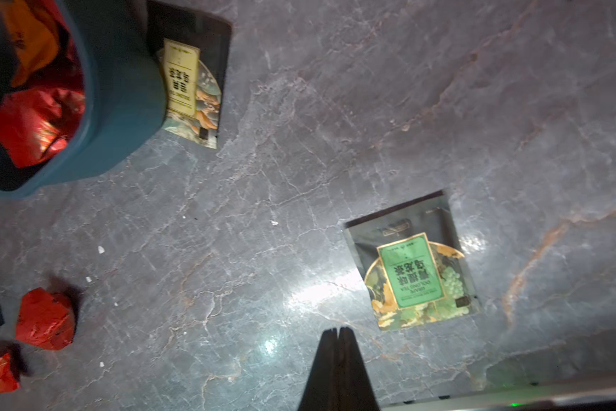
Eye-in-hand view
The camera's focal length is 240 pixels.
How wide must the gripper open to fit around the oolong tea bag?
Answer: I'd estimate 7.7 cm.
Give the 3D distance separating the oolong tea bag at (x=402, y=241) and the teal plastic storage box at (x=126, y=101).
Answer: approx 21.7 cm
